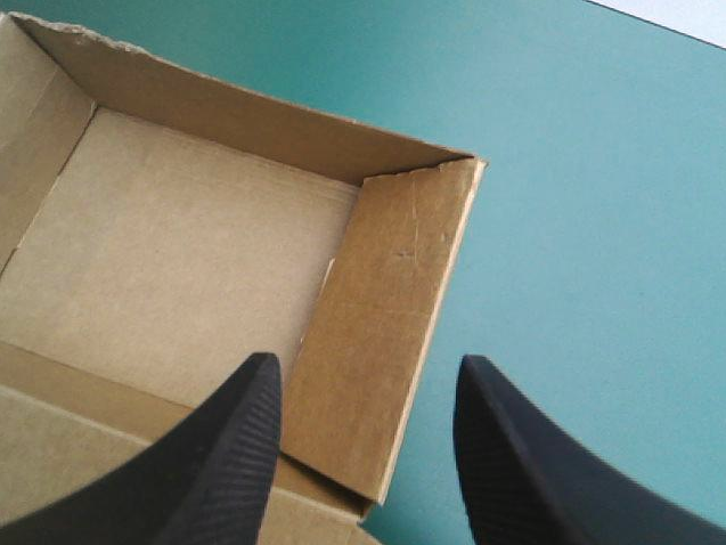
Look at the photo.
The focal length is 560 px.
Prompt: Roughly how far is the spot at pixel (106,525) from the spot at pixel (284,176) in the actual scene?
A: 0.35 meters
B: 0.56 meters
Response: A

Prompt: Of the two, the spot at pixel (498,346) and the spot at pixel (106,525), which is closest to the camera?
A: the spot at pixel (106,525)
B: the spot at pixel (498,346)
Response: A

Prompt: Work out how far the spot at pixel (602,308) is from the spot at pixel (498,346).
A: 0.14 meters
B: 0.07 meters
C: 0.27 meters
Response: B

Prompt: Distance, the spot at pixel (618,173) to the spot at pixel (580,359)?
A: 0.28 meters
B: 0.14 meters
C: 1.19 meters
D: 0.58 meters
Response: B

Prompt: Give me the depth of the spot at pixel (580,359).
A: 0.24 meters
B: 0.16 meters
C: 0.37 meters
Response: C

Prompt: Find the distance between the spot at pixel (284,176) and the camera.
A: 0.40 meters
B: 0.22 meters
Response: A

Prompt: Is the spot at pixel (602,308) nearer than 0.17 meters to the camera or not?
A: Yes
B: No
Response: B

